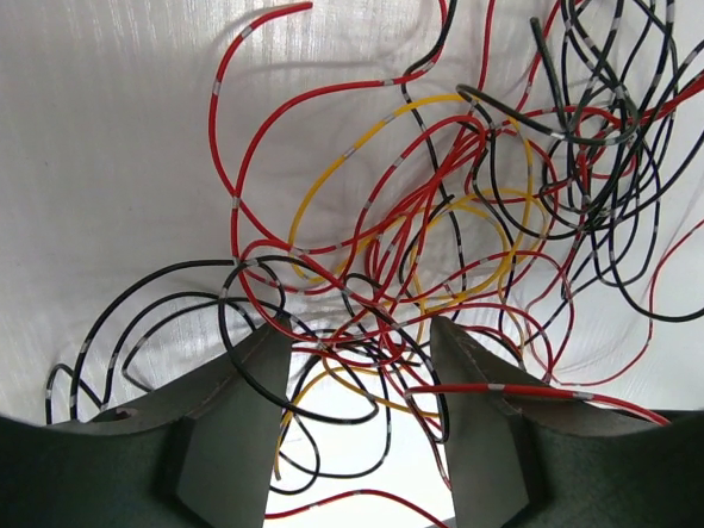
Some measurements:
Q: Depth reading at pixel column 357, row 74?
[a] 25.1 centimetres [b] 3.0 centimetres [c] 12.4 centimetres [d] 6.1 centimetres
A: c
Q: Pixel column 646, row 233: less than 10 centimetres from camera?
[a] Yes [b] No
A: b
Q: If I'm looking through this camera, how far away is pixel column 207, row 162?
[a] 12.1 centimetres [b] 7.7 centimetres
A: a
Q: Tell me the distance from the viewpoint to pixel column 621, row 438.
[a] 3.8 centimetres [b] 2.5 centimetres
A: a
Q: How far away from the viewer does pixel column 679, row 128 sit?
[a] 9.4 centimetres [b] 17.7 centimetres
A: b
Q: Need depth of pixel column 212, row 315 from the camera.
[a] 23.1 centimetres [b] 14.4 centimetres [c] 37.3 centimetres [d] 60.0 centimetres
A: b
